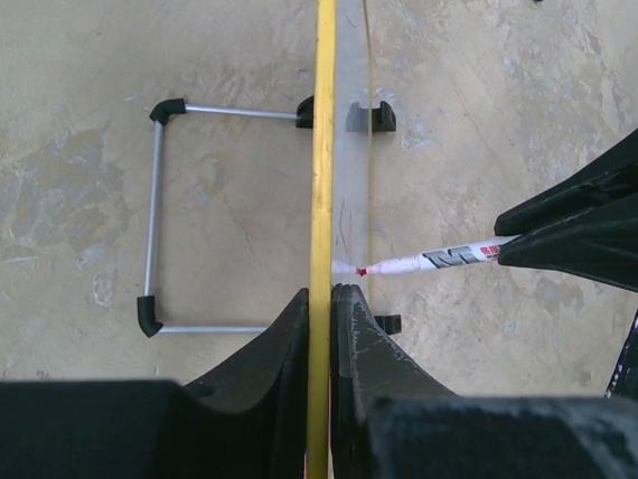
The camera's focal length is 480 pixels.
Question: Does the white marker at x=479, y=252 appear on the left or right relative to the tool tip? Answer in a sentence.
Answer: It's right for the white marker at x=479, y=252.

Question: What is the forward (approach-axis) distance from the jaw tips to the white marker at x=479, y=252? Tell me briefly.
Answer: 63 mm from the fingertips.

